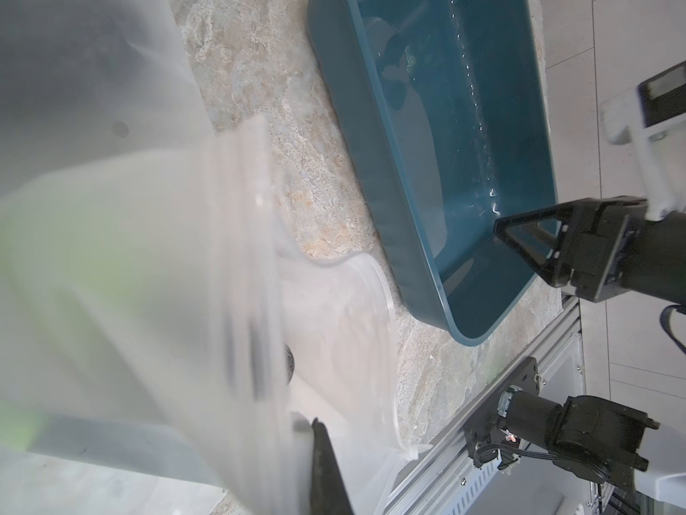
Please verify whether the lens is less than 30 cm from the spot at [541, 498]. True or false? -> False.
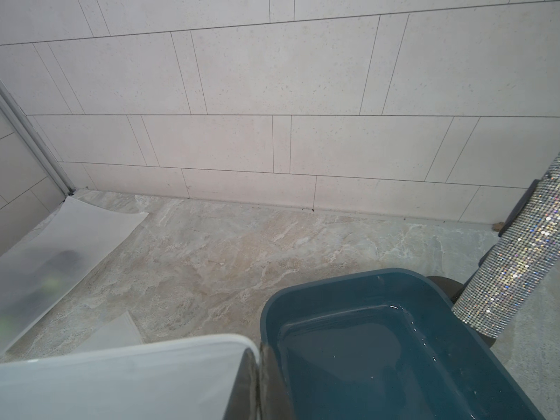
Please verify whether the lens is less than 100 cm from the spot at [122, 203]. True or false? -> True.
